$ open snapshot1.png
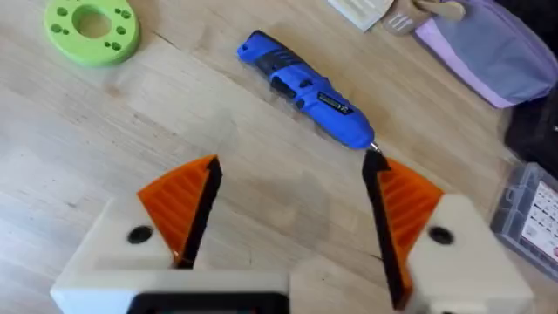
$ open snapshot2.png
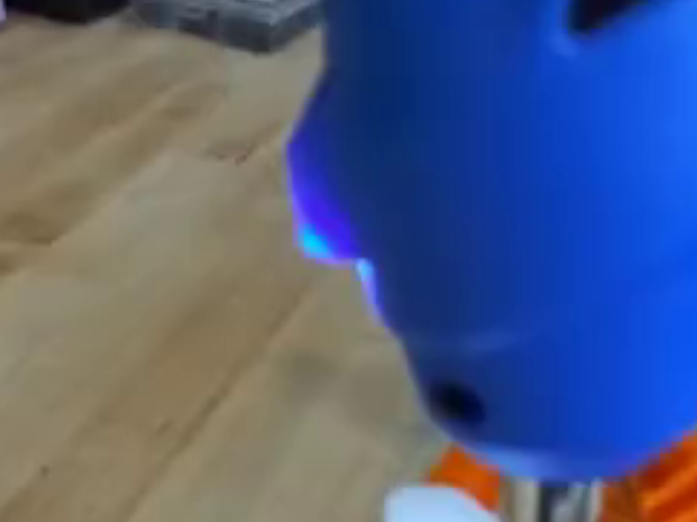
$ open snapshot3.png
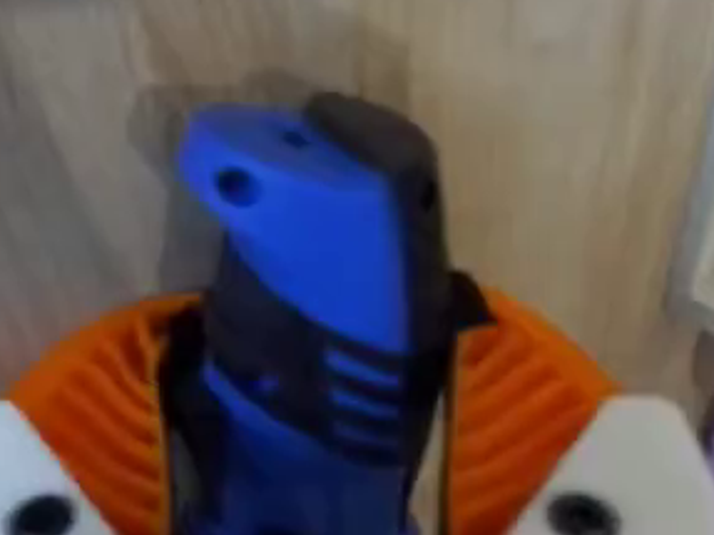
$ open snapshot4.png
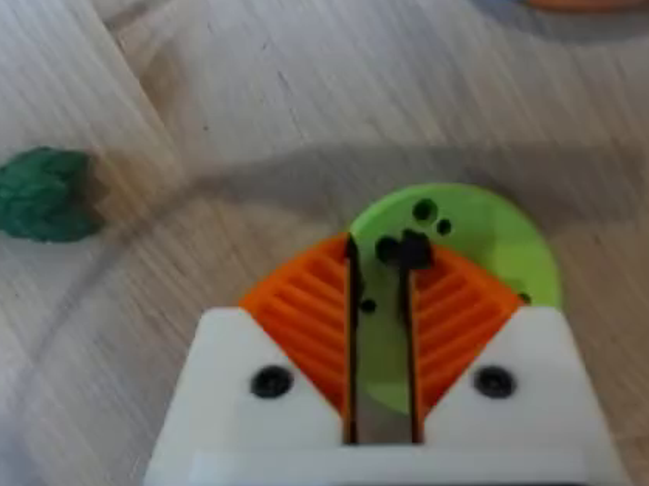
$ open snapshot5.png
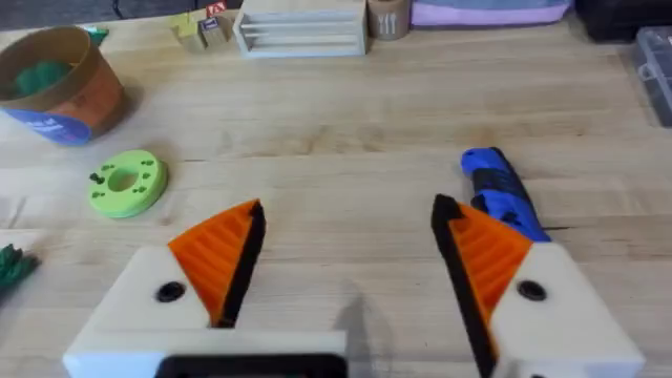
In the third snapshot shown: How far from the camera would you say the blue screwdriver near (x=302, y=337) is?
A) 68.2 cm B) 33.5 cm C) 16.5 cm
C) 16.5 cm
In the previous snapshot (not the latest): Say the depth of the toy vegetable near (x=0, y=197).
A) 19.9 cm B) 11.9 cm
A) 19.9 cm
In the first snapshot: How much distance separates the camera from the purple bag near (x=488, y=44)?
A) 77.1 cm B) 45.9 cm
B) 45.9 cm
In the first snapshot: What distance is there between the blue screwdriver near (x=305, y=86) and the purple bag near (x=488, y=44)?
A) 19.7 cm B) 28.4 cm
B) 28.4 cm
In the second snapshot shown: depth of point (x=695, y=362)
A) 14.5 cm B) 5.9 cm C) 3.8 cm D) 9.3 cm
D) 9.3 cm
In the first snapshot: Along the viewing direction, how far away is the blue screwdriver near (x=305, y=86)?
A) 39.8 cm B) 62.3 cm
A) 39.8 cm
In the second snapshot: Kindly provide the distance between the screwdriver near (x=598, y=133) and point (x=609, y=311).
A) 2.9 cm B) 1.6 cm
B) 1.6 cm
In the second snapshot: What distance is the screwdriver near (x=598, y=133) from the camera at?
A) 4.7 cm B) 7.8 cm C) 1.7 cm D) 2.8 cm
B) 7.8 cm
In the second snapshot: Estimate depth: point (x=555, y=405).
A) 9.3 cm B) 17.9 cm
A) 9.3 cm
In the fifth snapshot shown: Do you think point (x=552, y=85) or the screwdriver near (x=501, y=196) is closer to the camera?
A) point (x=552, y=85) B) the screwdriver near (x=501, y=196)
B) the screwdriver near (x=501, y=196)
